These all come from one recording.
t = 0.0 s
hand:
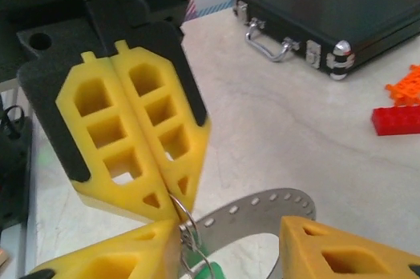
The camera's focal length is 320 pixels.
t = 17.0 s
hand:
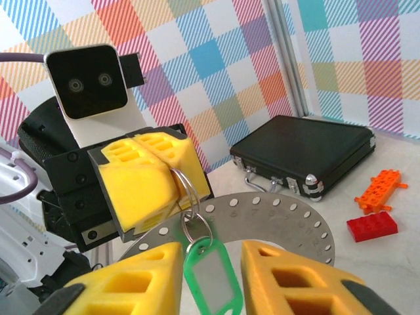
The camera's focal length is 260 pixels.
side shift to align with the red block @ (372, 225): Right: 26.1 centimeters.
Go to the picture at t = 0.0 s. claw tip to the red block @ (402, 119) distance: 36.9 centimeters.
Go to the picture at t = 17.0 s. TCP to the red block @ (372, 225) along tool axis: 25.2 centimeters.
